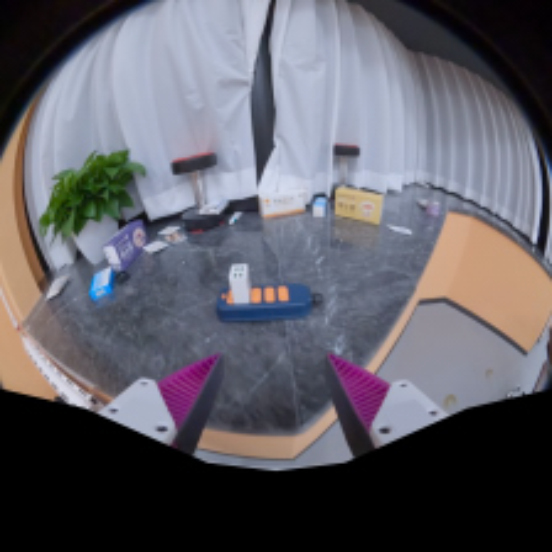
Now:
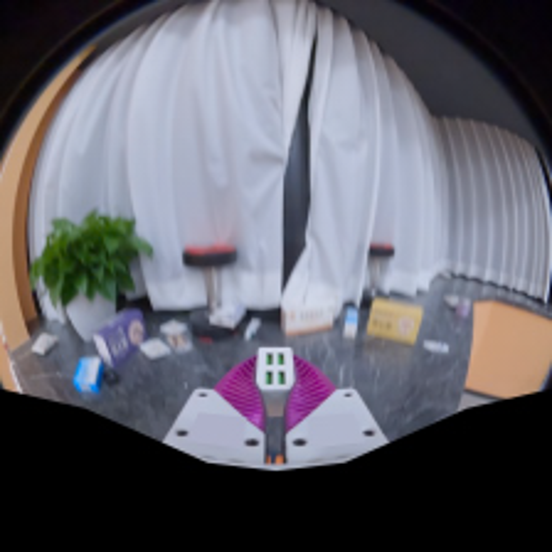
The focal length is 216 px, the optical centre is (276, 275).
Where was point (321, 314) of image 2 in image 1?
[292, 199]
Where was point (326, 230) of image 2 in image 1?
[291, 132]
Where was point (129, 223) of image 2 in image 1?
[123, 153]
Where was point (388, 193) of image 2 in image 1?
[351, 104]
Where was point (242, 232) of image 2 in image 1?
[219, 140]
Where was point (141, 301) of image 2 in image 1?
[140, 217]
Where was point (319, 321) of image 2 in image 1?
[292, 206]
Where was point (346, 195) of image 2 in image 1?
[306, 104]
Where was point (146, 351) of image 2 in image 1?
[148, 249]
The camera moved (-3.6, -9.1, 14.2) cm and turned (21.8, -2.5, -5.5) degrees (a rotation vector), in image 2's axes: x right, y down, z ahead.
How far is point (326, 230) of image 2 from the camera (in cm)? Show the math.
Same point in image 1: (291, 132)
Lens distortion: too large to triangulate
Depth by eye ≈ 66.8 cm
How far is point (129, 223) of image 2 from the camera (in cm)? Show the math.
Same point in image 1: (123, 153)
Lens distortion: too large to triangulate
Depth by eye ≈ 51.4 cm
